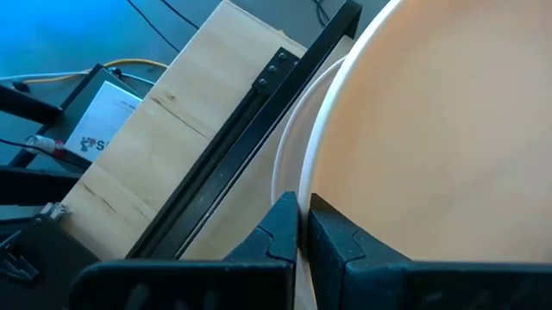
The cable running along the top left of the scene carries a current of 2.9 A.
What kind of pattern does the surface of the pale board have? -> It has a wood grain pattern with a few dark streaks.
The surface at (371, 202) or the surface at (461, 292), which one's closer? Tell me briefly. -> the surface at (461, 292)
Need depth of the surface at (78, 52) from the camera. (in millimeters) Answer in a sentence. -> It's about 1289 mm away.
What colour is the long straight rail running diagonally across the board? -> Black
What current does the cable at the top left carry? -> 2.9 A
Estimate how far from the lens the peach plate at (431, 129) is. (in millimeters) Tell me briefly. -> 126 mm from the camera.
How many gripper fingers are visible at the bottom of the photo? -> There are two gripper fingers.
